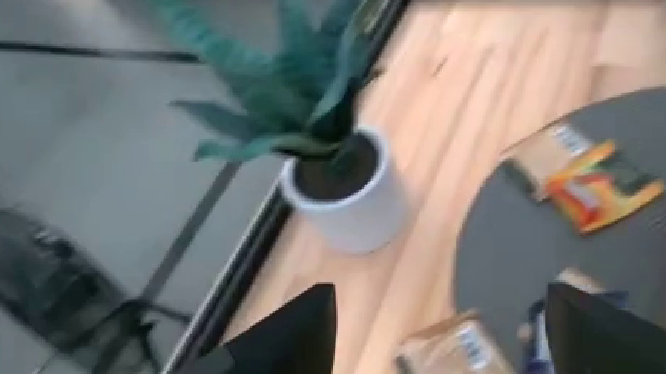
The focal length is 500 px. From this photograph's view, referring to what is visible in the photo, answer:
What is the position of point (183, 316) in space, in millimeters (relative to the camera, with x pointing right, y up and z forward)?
(-456, -403, 1578)

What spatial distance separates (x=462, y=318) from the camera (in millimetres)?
362

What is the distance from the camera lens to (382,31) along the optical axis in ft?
2.024

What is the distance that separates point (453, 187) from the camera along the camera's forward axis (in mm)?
454

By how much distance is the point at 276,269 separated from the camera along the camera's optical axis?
18.64 inches

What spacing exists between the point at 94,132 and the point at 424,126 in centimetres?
225.3

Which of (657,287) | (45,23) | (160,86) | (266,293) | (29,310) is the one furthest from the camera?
(45,23)

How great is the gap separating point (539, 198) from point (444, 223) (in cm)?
8.5

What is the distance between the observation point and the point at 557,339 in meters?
0.091

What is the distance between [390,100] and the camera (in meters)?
0.559

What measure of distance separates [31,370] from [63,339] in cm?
46.5

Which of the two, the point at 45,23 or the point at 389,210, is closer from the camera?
the point at 389,210

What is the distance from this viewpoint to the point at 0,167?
252.3 centimetres

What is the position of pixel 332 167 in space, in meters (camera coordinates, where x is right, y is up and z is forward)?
(0.001, 0.015, 0.415)

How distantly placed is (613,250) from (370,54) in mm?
359

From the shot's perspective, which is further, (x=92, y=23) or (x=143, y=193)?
(x=92, y=23)

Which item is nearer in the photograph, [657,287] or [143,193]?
[657,287]

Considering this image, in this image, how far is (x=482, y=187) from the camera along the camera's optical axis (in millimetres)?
439

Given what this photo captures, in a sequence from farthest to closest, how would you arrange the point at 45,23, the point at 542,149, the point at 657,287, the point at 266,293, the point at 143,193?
the point at 45,23 > the point at 143,193 > the point at 266,293 > the point at 542,149 > the point at 657,287

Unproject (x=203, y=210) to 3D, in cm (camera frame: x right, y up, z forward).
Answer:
(-45.5, -8.9, 184.8)

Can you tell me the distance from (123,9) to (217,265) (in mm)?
2119

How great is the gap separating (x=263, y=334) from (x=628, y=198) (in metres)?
0.387

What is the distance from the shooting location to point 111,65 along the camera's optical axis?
277.5 cm
